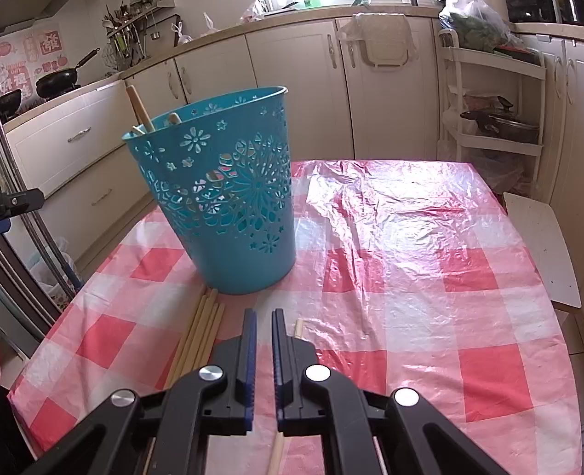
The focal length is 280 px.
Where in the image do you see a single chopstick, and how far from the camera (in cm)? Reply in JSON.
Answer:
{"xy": [272, 471], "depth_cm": 12.2}

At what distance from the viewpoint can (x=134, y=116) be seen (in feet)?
4.09

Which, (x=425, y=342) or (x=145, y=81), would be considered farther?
(x=145, y=81)

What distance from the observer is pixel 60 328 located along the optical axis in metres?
0.23

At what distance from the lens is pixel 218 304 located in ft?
0.79

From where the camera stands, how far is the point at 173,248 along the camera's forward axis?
324 mm

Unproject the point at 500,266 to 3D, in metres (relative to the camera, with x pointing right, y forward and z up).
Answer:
(0.201, 0.217, -0.025)

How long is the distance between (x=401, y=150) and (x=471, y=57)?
535 millimetres

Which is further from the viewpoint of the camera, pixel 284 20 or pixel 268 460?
pixel 284 20

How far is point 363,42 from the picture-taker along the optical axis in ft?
2.59

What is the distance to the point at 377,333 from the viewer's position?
194 mm

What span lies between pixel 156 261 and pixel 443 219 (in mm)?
337

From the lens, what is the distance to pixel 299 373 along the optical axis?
79 millimetres

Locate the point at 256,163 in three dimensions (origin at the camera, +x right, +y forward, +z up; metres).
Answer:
(-0.023, 0.186, 0.050)

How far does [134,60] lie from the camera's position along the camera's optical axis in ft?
4.64

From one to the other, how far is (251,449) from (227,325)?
0.11 m

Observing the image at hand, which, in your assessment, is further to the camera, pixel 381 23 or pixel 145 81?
pixel 145 81

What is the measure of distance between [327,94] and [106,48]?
1.64 meters
